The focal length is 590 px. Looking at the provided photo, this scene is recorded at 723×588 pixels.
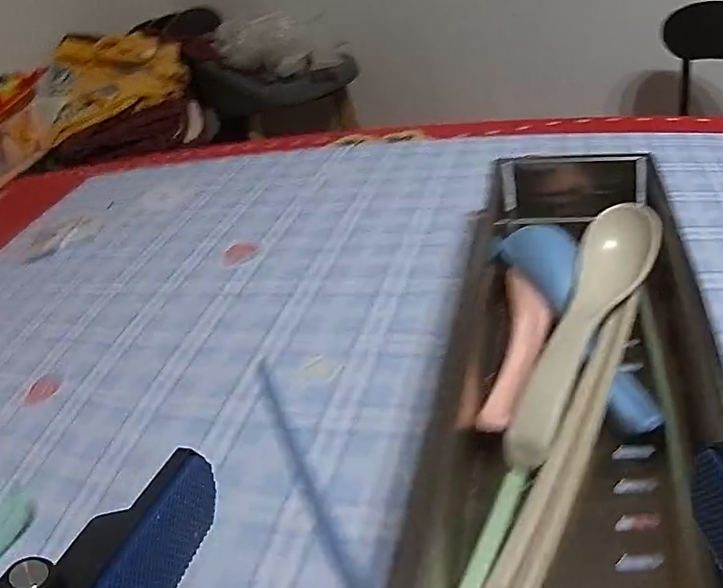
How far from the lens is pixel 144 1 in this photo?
1.166m

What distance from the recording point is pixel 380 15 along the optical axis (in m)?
1.162

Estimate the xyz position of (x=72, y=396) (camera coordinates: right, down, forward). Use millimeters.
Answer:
(-163, 56, 300)

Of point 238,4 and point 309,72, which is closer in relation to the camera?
point 309,72

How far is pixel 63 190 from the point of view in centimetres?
63.3

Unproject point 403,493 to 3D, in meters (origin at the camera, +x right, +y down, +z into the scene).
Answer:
(0.014, 0.073, 0.210)

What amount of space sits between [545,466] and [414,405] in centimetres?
7.0

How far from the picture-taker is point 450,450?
0.562 ft

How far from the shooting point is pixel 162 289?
380 mm

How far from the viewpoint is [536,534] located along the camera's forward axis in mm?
172

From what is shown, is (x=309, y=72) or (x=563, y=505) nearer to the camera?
(x=563, y=505)

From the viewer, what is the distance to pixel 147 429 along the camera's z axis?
10.52 inches

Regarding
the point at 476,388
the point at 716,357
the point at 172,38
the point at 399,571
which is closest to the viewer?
the point at 399,571

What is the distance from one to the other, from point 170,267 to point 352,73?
0.831 metres

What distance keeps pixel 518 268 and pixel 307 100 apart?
861mm

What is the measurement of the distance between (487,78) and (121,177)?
2.759 ft

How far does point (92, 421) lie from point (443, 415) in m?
0.194

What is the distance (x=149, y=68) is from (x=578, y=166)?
0.863 metres

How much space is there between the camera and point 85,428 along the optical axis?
276 mm

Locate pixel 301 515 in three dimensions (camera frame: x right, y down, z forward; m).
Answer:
(-0.024, 0.082, 0.210)

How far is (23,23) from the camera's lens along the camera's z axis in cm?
86.1

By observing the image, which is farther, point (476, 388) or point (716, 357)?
point (476, 388)

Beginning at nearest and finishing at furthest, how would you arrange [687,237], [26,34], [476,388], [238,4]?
1. [476,388]
2. [687,237]
3. [26,34]
4. [238,4]
